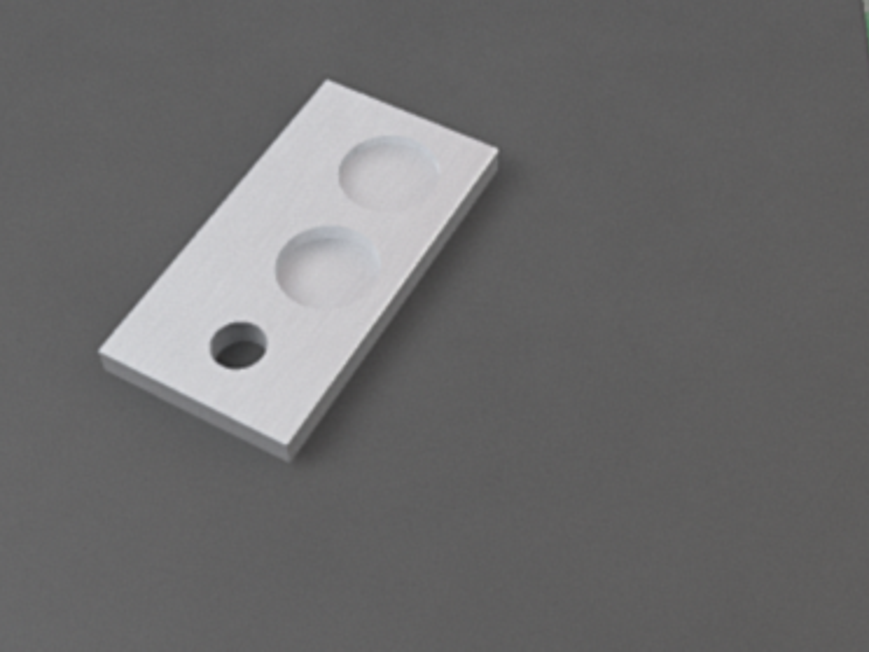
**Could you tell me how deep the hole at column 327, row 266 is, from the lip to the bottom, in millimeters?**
~8 mm.

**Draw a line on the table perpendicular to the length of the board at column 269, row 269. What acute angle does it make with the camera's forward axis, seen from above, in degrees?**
~61°.

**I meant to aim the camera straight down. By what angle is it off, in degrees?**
~35°.

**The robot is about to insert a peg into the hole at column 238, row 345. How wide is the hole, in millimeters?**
~20 mm.

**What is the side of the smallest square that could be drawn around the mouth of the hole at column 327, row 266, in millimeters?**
~37 mm.

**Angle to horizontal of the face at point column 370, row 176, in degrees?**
~0°.

